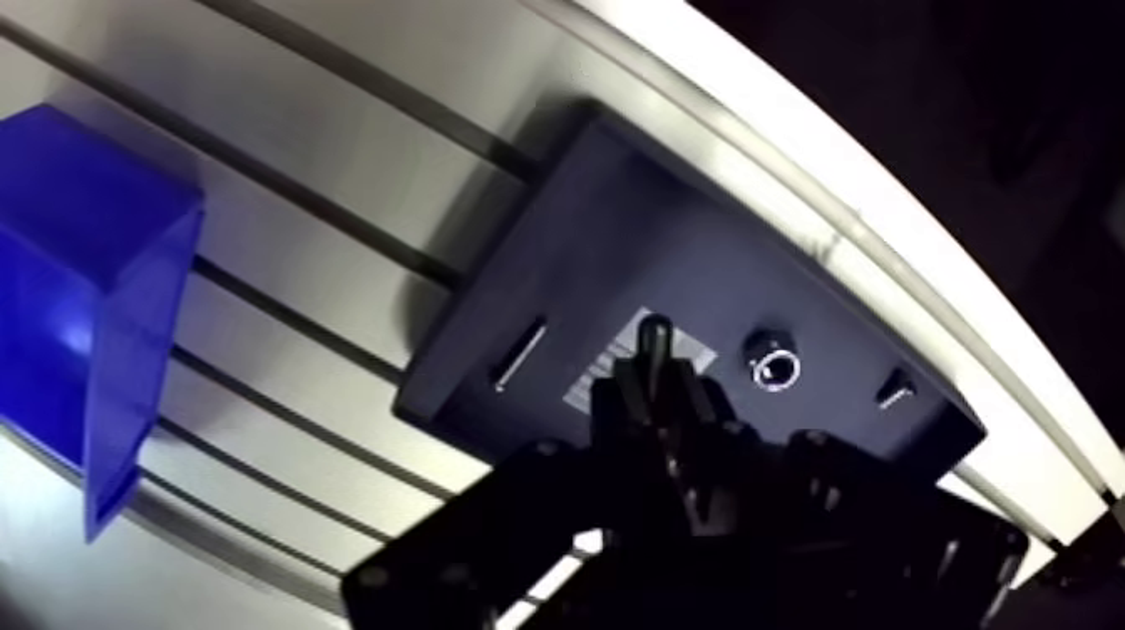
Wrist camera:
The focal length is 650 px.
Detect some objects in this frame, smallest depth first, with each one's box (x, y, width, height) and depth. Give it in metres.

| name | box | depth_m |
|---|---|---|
| blue plastic bin | [0, 106, 203, 434] | 0.159 |
| round metal ring | [752, 349, 48, 43] | 0.227 |
| metal pin | [494, 318, 53, 76] | 0.231 |

